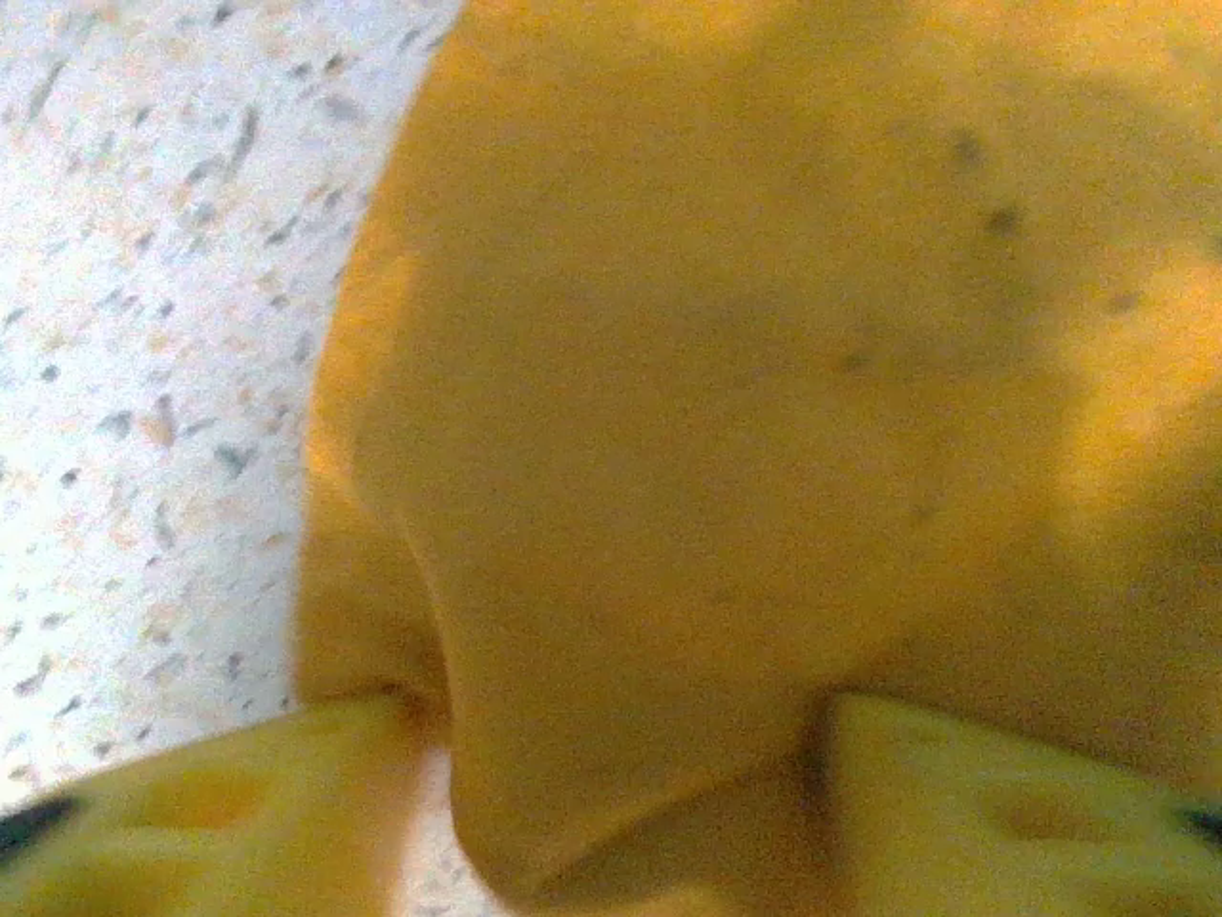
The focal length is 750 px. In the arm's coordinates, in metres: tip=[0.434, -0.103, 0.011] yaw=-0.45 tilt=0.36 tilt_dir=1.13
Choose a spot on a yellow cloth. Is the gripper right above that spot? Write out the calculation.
Yellow cloth: pixel (774, 352)
Where the gripper would land: (621, 730)
Error right in the picture ~ 0.016 m
Error up in the picture ~ 0.047 m
Picture right, in the arm's axes = (cos(yaw), sin(yaw)) = (cos(-0.45), sin(-0.45)) = (0.900, -0.435)
Picture up, in the arm's axes = (-sin(yaw), cos(yaw)) = (0.435, 0.900)
Move = error right * picture right + error up * picture up = 0.016 * (0.900, -0.435) + 0.047 * (0.435, 0.900) = (0.035, 0.035) m
Target = tip + move = (0.434, -0.103) + (0.035, 0.035) = (0.469, -0.068) m
Distance to move = sqrt(0.035**2 + 0.035**2) = 0.049 m
Lined up (within 0.02 m)? 0.049 >= 0.02, so no
